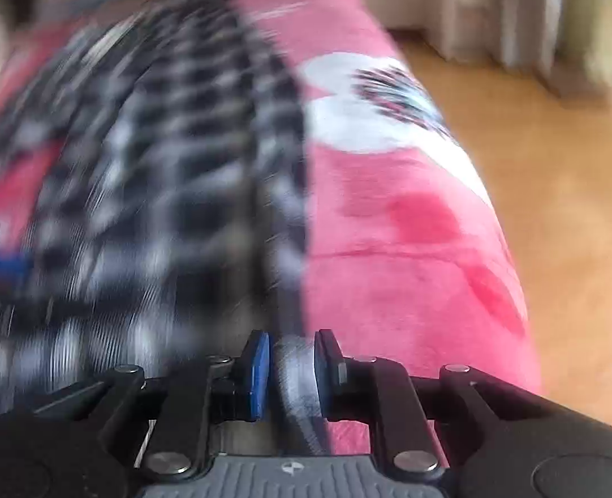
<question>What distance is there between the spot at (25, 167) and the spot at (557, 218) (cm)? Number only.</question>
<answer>110.7</answer>
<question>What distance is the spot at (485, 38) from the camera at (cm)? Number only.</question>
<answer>151.5</answer>
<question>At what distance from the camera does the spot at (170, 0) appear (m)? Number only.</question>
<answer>0.678</answer>
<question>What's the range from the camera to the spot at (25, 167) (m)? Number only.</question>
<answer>0.381</answer>
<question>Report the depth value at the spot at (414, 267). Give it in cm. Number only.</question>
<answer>24.9</answer>
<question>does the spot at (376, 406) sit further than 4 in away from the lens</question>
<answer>no</answer>
